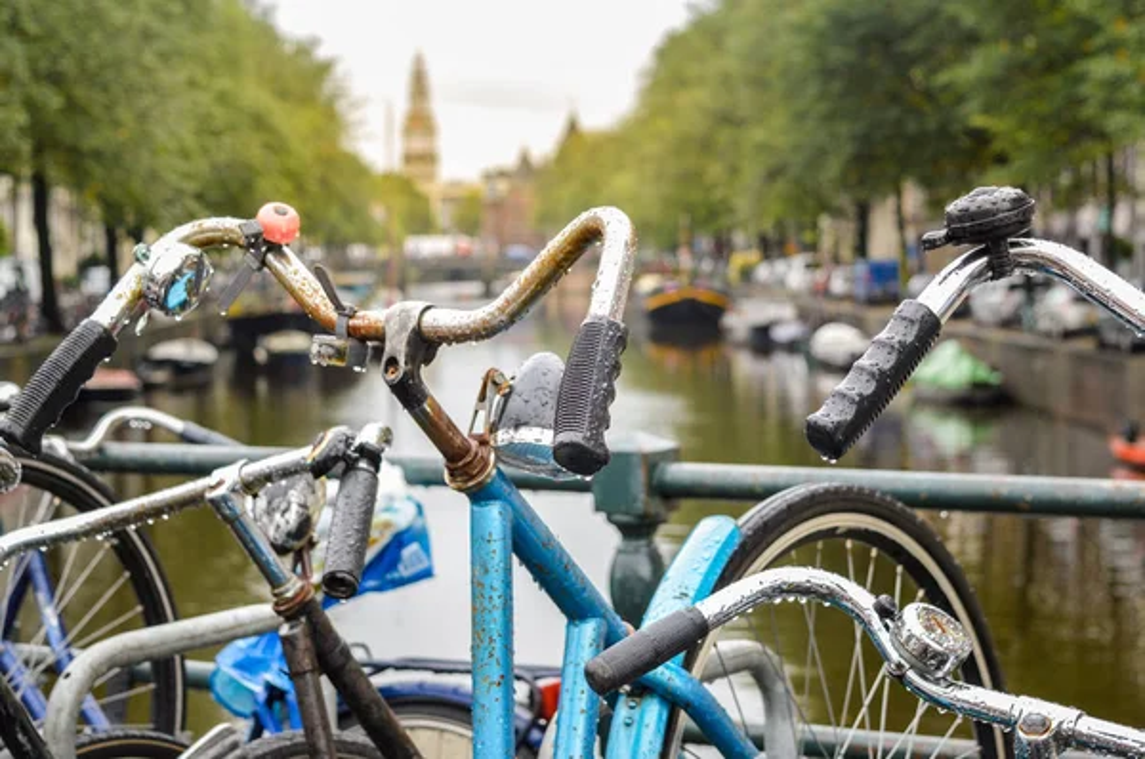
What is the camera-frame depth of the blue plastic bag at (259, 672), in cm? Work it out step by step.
Edges: (276, 632), (276, 722)
True span across the view ~ 15.6 cm
Span in the image = 722 - 632 = 90 px
Focal length ~ 1760 px
Distance = focal length * true span / span in the image = 1760 * 15.6 / 90 = 305.1 cm
